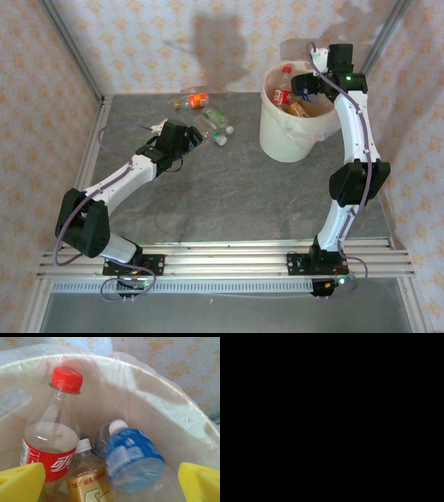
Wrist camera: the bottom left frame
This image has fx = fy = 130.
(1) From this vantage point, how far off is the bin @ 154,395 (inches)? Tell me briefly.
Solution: Somewhere near 5.6 in.
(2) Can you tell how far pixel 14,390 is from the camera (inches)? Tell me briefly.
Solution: Roughly 5.5 in from the viewpoint.
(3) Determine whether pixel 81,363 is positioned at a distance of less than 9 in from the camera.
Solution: yes
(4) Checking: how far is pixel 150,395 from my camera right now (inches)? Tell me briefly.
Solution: It's 5.7 in away.
